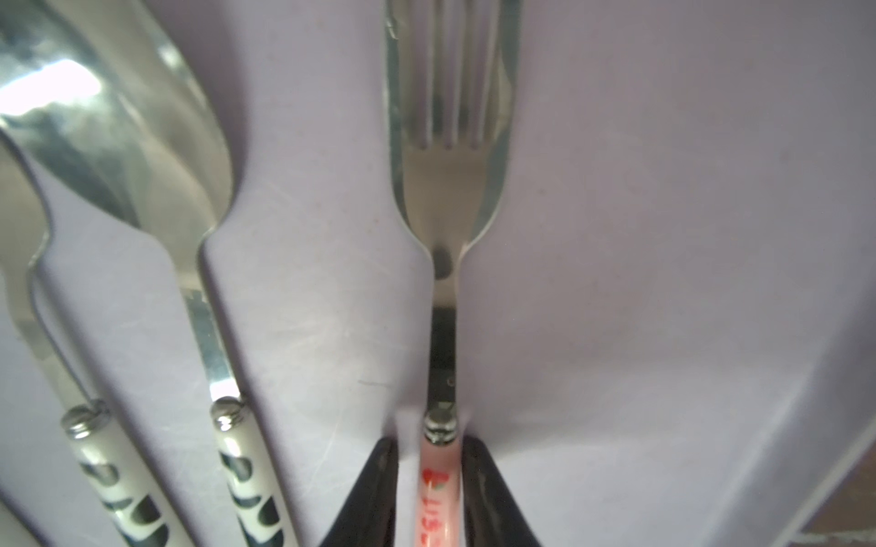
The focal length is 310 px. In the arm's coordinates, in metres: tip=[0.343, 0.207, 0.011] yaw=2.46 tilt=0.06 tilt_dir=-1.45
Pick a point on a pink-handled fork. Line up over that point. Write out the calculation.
Pink-handled fork: at (447, 179)
Going straight down, the gripper lands at: (432, 449)
Gap right in the picture ~ 0.003 m
Gap up in the picture ~ 0.076 m
Picture right, in the arm's axes = (cos(yaw), sin(yaw)) = (cos(2.46), sin(2.46)) = (-0.777, 0.630)
Picture up, in the arm's axes = (-sin(yaw), cos(yaw)) = (-0.630, -0.777)
Move = gap right * picture right + gap up * picture up = 0.003 * (-0.777, 0.630) + 0.076 * (-0.630, -0.777) = (-0.050, -0.057) m
Target = tip + move = (0.343, 0.207) + (-0.050, -0.057) = (0.293, 0.150) m
Length of the move = sqrt((-0.050)**2 + (-0.057)**2) = 0.076 m
Already lined up (within 0.02 m)? 0.076 >= 0.02, so no
